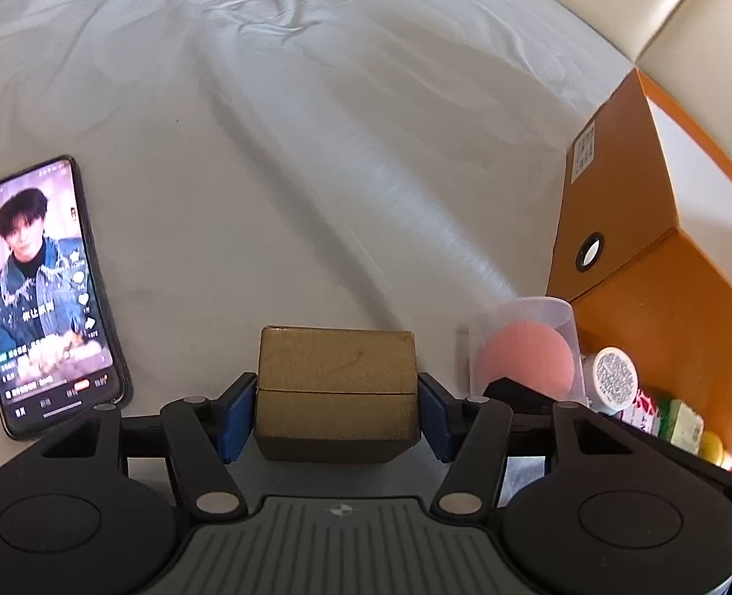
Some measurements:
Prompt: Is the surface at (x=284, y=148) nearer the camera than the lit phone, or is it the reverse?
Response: the lit phone

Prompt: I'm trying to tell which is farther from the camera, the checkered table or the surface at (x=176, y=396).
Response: I can't spot any checkered table.

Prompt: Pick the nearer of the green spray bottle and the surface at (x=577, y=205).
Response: I can't find the green spray bottle in this picture.

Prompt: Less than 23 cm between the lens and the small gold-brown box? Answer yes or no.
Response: Yes.

